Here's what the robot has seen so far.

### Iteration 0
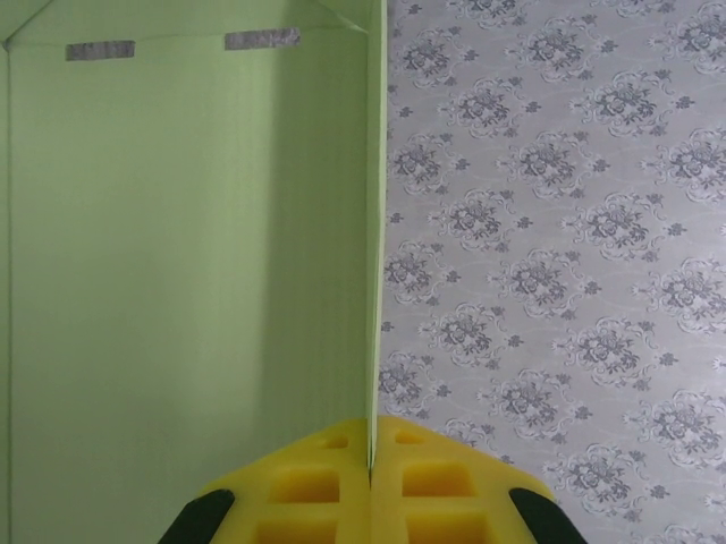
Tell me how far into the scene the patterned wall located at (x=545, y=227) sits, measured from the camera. 0.429 metres
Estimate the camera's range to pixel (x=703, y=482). 0.378 metres
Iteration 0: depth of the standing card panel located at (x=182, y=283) 0.134 metres
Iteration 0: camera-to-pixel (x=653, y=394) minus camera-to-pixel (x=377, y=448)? 0.317 metres

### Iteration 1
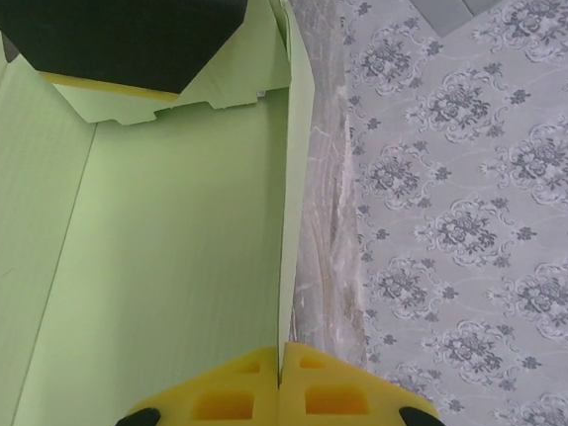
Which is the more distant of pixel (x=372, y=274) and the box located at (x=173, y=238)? pixel (x=372, y=274)
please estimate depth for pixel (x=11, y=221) 0.145 metres
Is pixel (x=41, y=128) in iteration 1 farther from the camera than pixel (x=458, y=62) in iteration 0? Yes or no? no
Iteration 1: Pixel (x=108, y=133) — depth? 0.170 metres
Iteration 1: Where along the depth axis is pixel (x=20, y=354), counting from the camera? 0.150 metres
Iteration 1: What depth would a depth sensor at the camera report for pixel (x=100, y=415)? 0.147 metres
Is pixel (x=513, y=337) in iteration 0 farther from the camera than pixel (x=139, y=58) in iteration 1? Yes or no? yes
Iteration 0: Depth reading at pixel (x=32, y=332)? 0.132 metres
